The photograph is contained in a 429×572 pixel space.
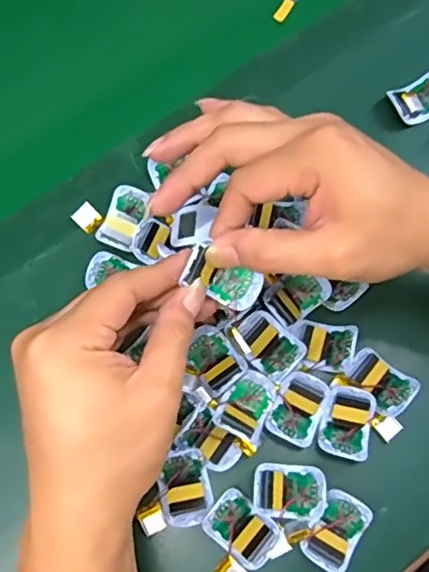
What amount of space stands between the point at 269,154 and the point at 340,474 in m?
0.199

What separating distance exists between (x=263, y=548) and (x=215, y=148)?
8.91 inches

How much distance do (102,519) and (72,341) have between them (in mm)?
80

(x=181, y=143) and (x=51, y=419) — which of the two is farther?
(x=181, y=143)

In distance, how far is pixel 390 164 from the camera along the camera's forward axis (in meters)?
0.292

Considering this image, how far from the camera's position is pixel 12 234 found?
1.330 ft

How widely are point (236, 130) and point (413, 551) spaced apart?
0.877 feet

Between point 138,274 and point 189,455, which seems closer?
point 138,274

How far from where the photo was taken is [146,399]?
270mm

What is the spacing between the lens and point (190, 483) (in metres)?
0.355

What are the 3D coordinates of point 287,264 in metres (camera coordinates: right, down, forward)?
(0.036, -0.011, 0.297)

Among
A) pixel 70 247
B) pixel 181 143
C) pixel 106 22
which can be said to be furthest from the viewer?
pixel 106 22

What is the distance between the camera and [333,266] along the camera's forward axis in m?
0.292

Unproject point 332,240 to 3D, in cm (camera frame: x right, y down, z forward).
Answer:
(5.7, -2.2, 28.8)

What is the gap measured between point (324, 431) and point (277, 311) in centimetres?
7.9

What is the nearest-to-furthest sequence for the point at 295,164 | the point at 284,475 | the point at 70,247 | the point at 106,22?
the point at 295,164 < the point at 284,475 < the point at 70,247 < the point at 106,22

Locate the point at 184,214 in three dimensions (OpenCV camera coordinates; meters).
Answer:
(-0.020, -0.048, 0.398)

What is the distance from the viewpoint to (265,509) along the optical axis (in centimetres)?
35.0

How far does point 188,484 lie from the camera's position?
355 mm

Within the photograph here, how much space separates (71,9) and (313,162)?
0.743 m

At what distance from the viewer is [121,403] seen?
266 mm

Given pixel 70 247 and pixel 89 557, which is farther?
pixel 70 247

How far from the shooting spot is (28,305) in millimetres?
396
